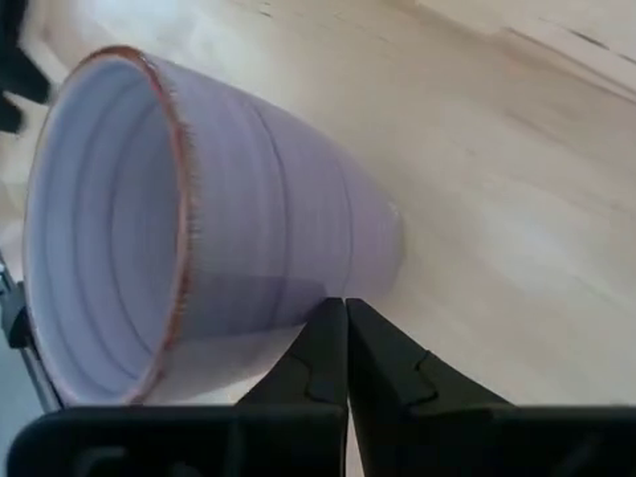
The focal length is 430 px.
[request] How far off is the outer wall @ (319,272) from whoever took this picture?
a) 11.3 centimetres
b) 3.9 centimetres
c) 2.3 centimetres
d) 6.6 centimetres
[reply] a
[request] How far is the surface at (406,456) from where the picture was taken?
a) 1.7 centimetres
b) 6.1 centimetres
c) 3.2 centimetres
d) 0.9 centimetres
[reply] b
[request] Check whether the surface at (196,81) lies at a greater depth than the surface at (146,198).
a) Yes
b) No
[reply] b
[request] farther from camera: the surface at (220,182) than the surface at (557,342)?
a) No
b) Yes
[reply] a
